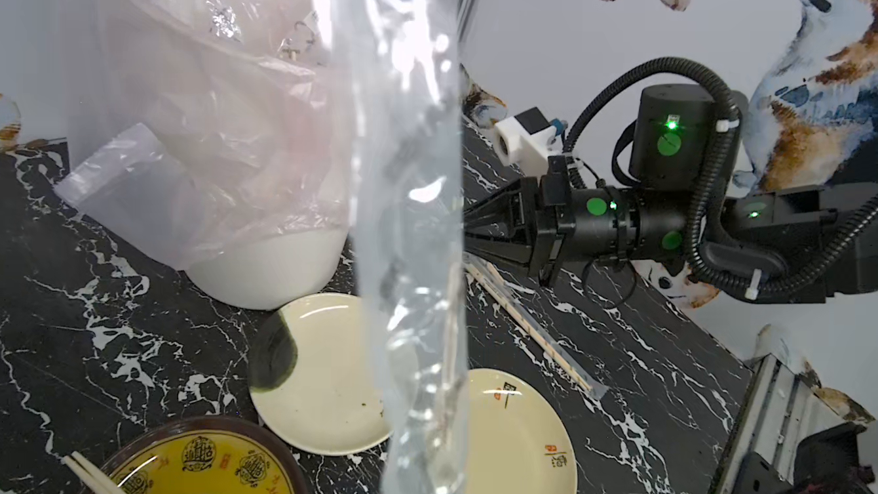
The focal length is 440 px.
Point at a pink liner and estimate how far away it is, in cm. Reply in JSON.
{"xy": [208, 158], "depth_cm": 26.0}
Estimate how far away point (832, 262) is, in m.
0.262
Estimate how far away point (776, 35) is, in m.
0.536
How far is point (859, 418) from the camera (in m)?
0.604
